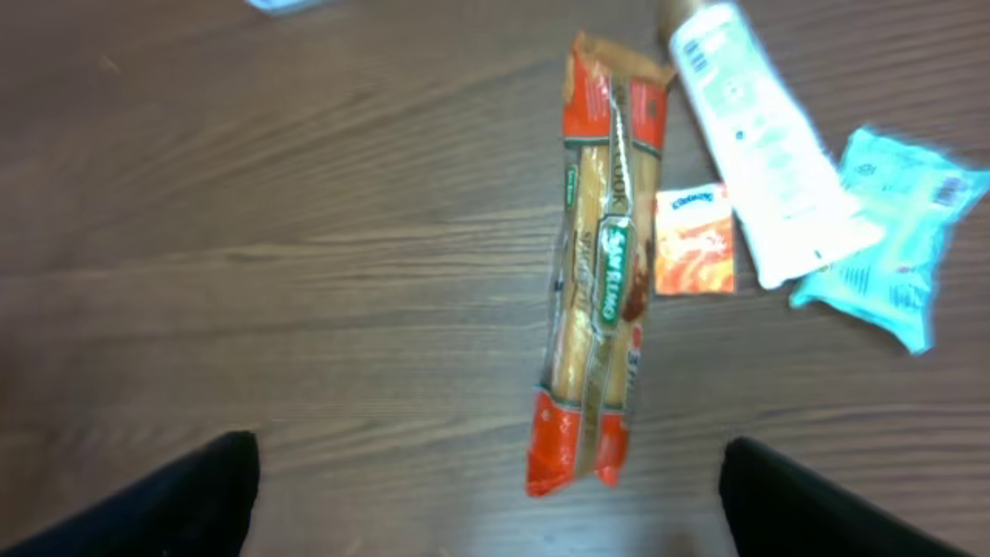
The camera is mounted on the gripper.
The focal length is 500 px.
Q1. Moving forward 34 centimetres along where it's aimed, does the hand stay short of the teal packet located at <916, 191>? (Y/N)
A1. N

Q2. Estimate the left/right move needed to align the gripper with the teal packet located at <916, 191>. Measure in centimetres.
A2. right 27.8

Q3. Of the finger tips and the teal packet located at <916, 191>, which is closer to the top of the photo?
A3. the teal packet located at <916, 191>

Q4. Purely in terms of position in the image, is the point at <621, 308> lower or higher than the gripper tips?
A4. higher

